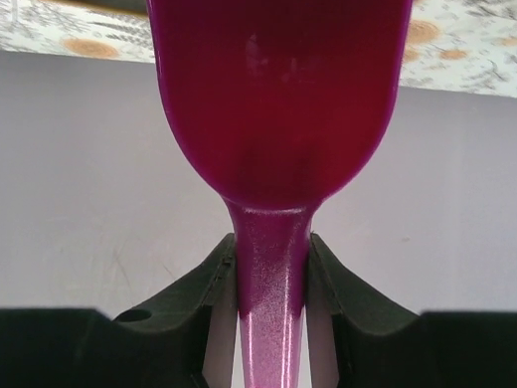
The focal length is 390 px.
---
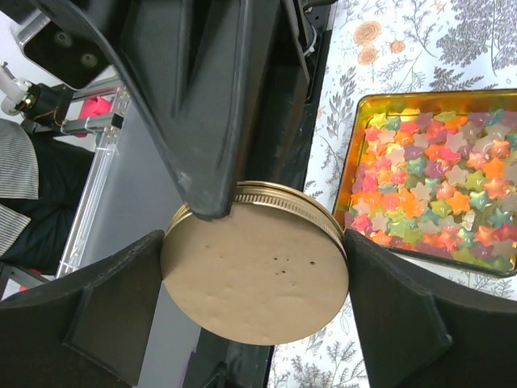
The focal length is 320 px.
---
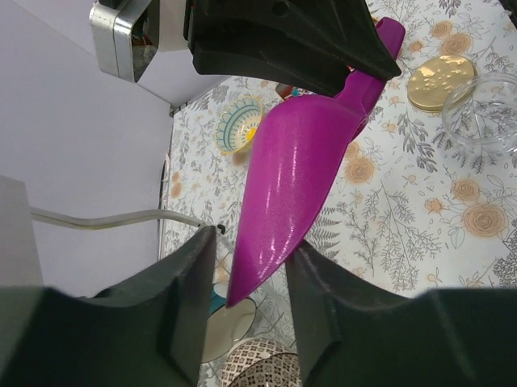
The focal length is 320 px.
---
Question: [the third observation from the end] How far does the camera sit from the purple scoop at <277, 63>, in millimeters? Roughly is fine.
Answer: 91 millimetres from the camera.

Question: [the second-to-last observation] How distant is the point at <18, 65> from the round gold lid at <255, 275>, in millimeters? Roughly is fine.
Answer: Best guess: 1310 millimetres.

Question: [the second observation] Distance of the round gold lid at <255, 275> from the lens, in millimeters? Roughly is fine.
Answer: The depth is 126 millimetres.

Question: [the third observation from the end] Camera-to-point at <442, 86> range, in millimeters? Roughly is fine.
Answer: Its depth is about 357 millimetres.

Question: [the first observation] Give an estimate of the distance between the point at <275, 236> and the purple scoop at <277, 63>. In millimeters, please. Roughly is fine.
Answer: I'd say 49 millimetres.

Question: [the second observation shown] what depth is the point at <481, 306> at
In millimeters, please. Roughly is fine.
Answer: It's roughly 65 millimetres from the lens.

